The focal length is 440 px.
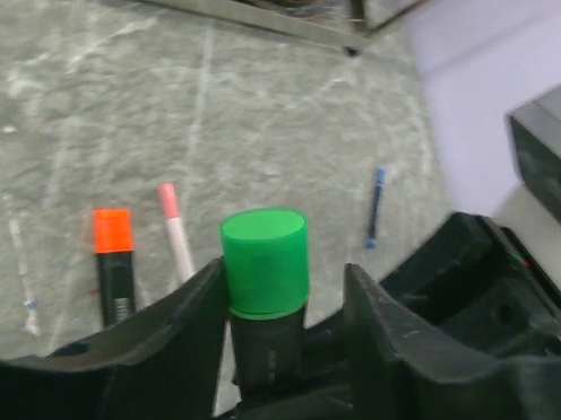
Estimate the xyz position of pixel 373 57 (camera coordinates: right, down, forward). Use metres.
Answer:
(0.136, -0.222, 0.638)

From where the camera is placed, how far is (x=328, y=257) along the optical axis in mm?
500

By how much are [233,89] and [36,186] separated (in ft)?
0.698

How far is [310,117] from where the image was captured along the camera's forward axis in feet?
1.727

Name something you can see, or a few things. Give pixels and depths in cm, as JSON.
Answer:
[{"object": "green cap", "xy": [265, 252], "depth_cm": 13.0}]

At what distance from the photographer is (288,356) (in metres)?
0.160

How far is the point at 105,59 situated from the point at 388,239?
387mm

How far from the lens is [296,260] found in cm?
13.5

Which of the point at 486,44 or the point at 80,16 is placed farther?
the point at 486,44

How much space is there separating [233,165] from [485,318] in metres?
0.323

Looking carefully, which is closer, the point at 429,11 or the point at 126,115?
the point at 126,115

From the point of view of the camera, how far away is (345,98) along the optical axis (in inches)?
22.74

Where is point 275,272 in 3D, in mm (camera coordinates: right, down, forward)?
(-1, 19, 134)

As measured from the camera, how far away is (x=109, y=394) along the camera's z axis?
0.199 ft

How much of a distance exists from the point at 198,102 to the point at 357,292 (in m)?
0.351

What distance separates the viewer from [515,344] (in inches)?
5.55

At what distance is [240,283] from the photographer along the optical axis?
5.40 inches

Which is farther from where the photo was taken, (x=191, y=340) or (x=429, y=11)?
(x=429, y=11)
